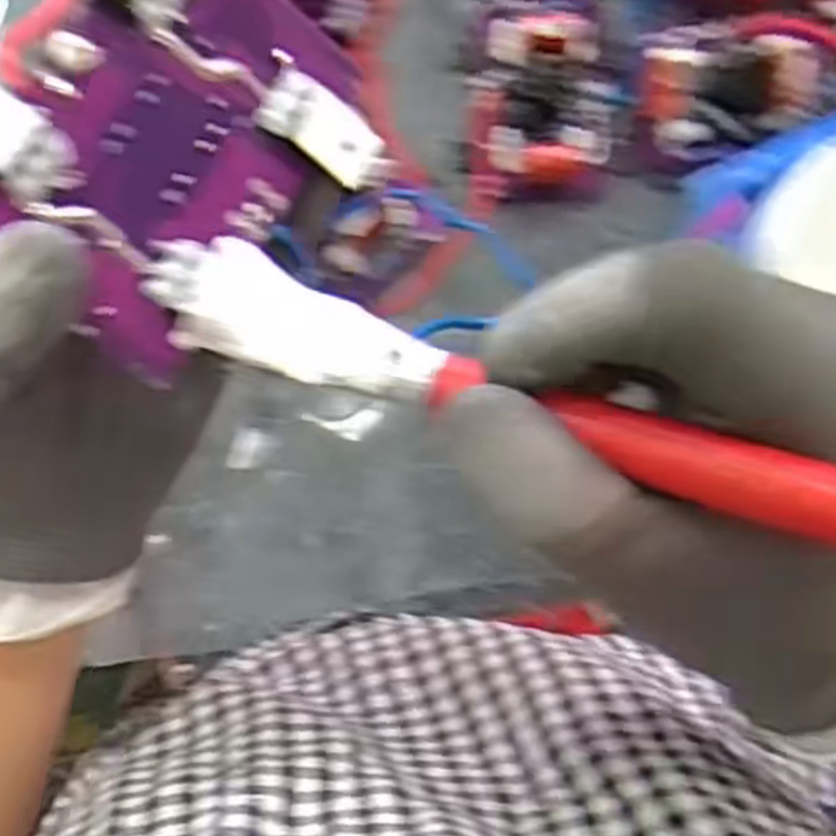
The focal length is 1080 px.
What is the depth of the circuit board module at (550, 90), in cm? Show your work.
Edge pixels: (541, 0), (541, 199)
Physical size ≈ 9.7 cm
Size in pixels = 199 - 0 = 199 px
Distance = focal length · physical size / size in pixels = 1080 · 9.7 / 199 = 52.6 cm
